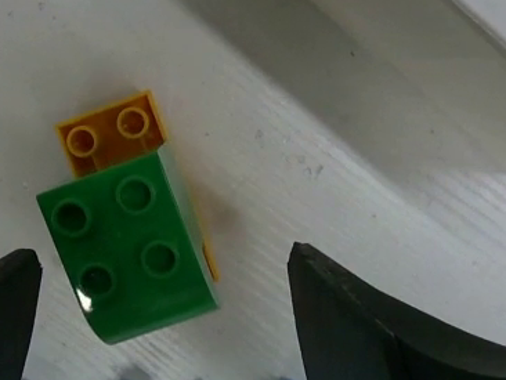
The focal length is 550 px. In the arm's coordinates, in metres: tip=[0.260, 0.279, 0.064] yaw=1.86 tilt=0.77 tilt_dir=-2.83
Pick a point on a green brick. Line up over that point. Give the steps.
Green brick: pixel (132, 249)
Spot straight below the gripper: (163, 259)
Error right in the picture ≈ -0.006 m
Error up in the picture ≈ 0.007 m
Picture right, in the arm's axes = (cos(yaw), sin(yaw)) = (cos(1.86), sin(1.86)) = (-0.285, 0.958)
Picture up, in the arm's axes = (-sin(yaw), cos(yaw)) = (-0.958, -0.285)
Move = error right × picture right + error up × picture up = -0.006 × (-0.285, 0.958) + 0.007 × (-0.958, -0.285) = (-0.005, -0.008) m
New position = tip + move = (0.260, 0.279) + (-0.005, -0.008) = (0.255, 0.271) m
Length of the move = √((-0.005)² + (-0.008)²) = 0.009 m
Already lined up (within 0.02 m)? 0.009 < 0.02, so yes
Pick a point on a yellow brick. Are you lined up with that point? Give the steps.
Yellow brick: pixel (108, 130)
Spot straight below the gripper: (163, 259)
Error right in the picture ≈ -0.018 m
Error up in the picture ≈ 0.035 m
Picture right, in the arm's axes = (cos(yaw), sin(yaw)) = (cos(1.86), sin(1.86)) = (-0.285, 0.958)
Picture up, in the arm's axes = (-sin(yaw), cos(yaw)) = (-0.958, -0.285)
Move = error right × picture right + error up × picture up = -0.018 × (-0.285, 0.958) + 0.035 × (-0.958, -0.285) = (-0.028, -0.027) m
New position = tip + move = (0.260, 0.279) + (-0.028, -0.027) = (0.232, 0.252) m
Length of the move = √((-0.028)² + (-0.027)²) = 0.039 m
Lined up (within 0.02 m)? 0.039 ≥ 0.02, so no
